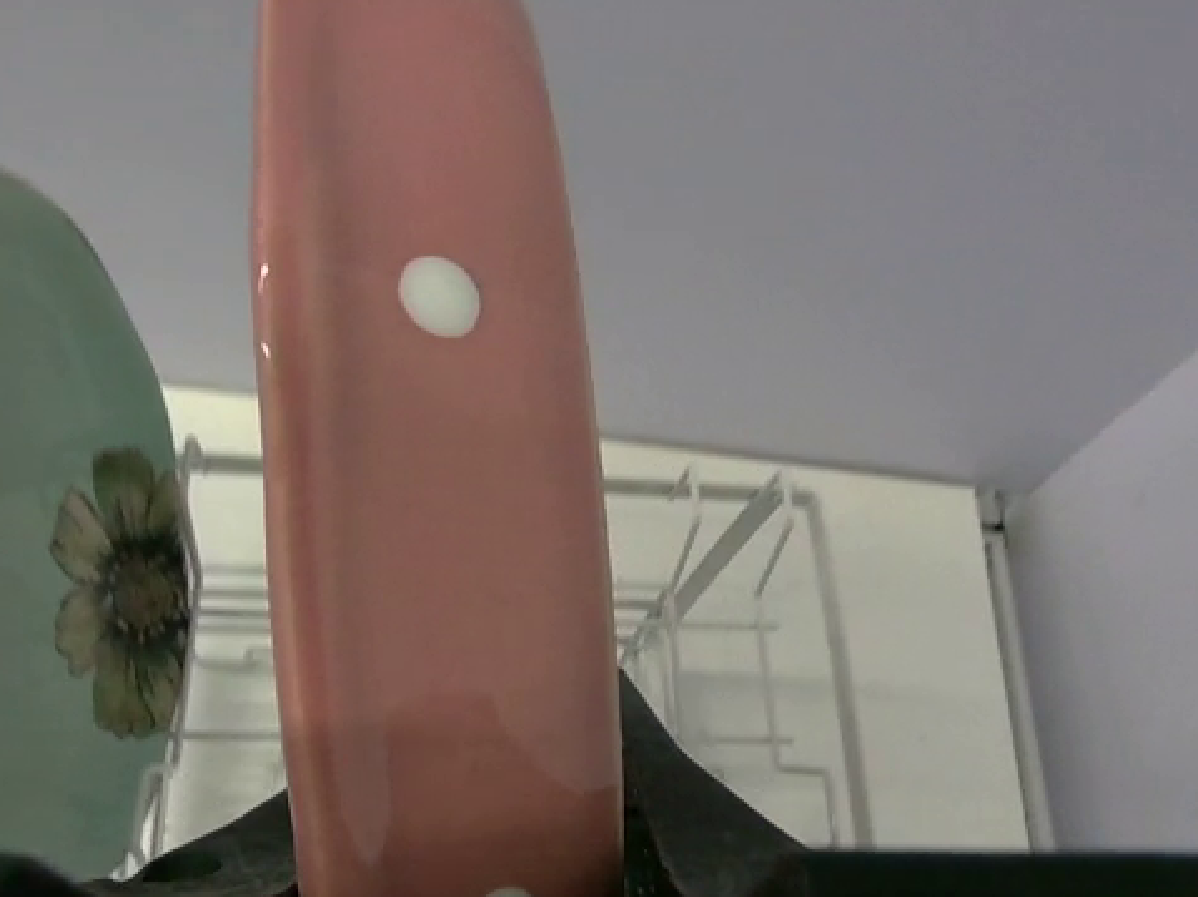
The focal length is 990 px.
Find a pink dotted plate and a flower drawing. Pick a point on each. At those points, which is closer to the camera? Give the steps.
Pink dotted plate: at (434, 512), depth ≈ 7.7 cm
Flower drawing: at (119, 532), depth ≈ 33.6 cm
Compare the depths: 7.7 < 33.6
Closer to the camera: pink dotted plate
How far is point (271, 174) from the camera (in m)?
0.08
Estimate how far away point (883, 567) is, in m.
0.69
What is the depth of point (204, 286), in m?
0.57
